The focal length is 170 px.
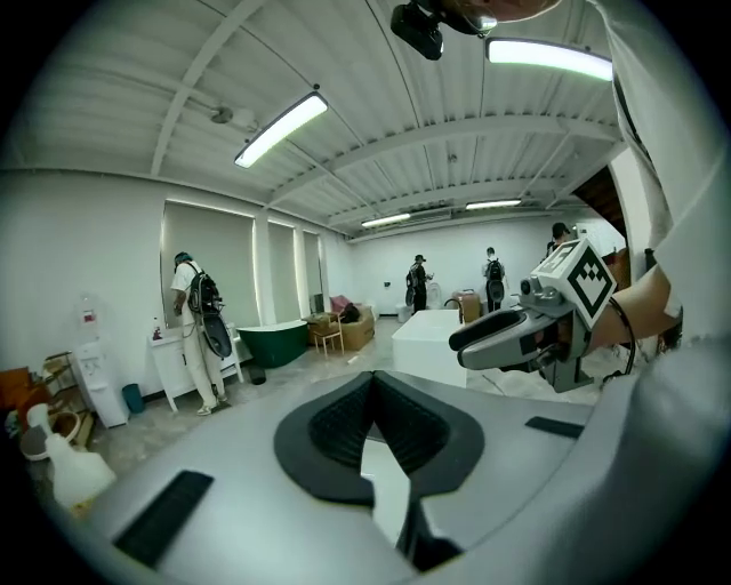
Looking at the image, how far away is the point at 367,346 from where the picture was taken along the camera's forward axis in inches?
117.22

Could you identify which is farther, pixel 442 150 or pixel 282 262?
pixel 282 262

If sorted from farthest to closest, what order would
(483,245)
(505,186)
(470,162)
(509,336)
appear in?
(483,245) → (505,186) → (470,162) → (509,336)

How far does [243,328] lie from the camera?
7.451 ft

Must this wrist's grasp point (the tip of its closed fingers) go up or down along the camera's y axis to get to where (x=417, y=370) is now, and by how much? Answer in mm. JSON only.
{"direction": "down", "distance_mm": 813}

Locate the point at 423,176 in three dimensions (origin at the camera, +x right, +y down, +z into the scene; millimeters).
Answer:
(974, -1952, 2568)

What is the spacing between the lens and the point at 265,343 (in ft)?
7.064

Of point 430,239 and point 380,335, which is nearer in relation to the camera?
point 380,335

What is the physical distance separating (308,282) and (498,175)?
4.488 meters

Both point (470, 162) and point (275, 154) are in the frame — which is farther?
point (470, 162)

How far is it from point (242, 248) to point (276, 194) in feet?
3.552

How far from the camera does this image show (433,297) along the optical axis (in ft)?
14.382

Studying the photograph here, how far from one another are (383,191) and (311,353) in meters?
3.297

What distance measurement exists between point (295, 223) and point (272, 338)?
8.269 feet

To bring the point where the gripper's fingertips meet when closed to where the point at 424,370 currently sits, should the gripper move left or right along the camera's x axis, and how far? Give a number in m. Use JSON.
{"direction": "right", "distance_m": 0.603}

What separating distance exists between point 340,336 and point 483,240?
403.7cm

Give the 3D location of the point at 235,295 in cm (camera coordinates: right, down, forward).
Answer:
(-211.5, 9.0, 239.7)

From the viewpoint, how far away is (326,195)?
3.050 metres

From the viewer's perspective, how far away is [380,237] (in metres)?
4.698

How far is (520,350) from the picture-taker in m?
0.118

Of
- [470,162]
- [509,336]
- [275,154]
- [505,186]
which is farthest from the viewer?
[505,186]

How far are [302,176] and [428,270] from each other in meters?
3.611

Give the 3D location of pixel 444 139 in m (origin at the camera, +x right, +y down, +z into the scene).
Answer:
(0.879, -1.685, 1.465)

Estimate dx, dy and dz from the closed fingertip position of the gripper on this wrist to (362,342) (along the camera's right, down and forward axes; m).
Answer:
(-0.076, 0.882, 2.876)

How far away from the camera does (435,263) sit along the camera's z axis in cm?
430.6

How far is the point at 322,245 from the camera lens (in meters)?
4.260

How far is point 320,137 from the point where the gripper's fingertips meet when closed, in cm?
241.0
